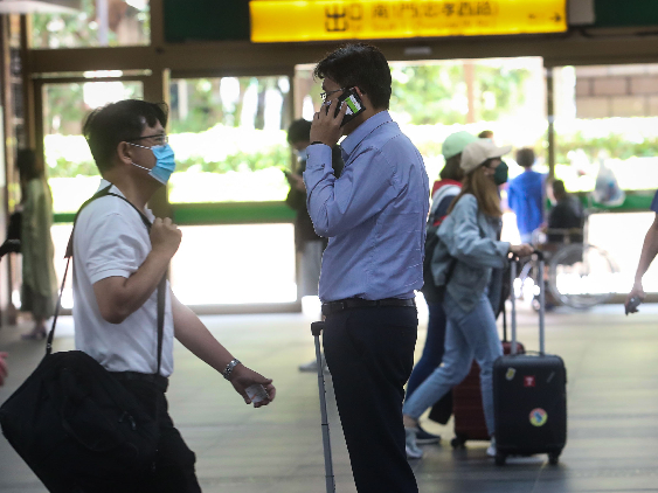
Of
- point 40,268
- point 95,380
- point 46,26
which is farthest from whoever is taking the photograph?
point 46,26

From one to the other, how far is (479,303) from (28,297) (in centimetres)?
1187

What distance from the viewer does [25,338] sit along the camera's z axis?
941 inches

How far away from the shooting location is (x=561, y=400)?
39.7 feet

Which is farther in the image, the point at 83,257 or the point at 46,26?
the point at 46,26

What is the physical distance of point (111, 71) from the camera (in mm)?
27614

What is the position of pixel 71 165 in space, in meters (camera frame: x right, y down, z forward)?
(-3.02, -0.95, 28.10)

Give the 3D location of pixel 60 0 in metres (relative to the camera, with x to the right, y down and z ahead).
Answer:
(-2.86, -2.62, 25.51)

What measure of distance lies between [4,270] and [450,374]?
1392 cm

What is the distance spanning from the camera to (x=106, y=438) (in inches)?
235

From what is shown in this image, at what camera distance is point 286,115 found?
27.4m

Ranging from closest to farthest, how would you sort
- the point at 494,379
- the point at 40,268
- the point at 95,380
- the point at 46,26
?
1. the point at 95,380
2. the point at 494,379
3. the point at 40,268
4. the point at 46,26

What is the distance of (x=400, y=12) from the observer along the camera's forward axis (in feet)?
85.6

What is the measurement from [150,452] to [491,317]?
638 cm

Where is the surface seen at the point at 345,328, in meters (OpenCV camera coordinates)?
(0.05, 0.24, 6.92)

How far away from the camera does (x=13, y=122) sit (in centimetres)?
2698

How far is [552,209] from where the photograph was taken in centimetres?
2673

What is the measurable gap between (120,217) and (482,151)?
610 cm

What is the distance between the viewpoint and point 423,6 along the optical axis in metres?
26.1

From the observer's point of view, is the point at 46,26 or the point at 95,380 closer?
the point at 95,380

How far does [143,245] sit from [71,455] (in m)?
0.70

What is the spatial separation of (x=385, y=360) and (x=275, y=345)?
1545 centimetres

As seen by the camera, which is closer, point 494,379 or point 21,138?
point 494,379
